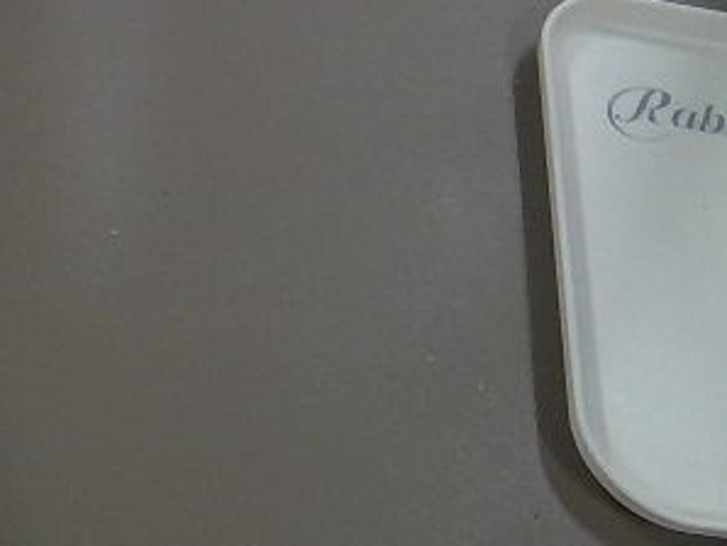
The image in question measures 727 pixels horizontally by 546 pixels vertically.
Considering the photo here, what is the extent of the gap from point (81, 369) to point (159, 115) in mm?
104

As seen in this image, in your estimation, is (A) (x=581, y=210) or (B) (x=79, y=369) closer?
(B) (x=79, y=369)

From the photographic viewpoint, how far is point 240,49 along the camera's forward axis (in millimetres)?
419

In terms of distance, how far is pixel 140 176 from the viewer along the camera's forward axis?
37.6cm

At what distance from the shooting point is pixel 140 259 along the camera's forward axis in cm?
35.8

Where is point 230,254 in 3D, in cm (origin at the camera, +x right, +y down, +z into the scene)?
(-4.3, -0.6, 36.7)

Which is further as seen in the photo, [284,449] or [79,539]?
[284,449]

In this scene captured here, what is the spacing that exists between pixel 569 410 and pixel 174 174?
0.488 feet

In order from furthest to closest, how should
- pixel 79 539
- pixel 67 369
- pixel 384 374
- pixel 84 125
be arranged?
1. pixel 84 125
2. pixel 384 374
3. pixel 67 369
4. pixel 79 539

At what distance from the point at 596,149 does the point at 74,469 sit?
0.23 m

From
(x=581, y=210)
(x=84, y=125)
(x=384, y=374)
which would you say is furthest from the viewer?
(x=581, y=210)

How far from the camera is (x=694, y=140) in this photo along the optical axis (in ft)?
1.47

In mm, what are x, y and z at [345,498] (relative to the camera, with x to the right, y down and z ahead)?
(-5, 66, 330)

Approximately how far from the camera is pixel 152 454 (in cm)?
32.2

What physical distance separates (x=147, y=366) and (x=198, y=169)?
0.08 meters

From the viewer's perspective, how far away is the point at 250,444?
332mm

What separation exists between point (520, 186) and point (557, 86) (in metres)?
0.05

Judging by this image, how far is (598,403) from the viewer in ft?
1.22

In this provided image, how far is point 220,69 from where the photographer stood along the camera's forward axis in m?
0.41

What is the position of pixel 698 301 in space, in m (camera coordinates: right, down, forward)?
(0.112, 0.010, 0.405)

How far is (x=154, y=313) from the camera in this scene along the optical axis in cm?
34.8

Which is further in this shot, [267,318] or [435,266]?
[435,266]

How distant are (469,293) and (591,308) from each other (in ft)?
0.14
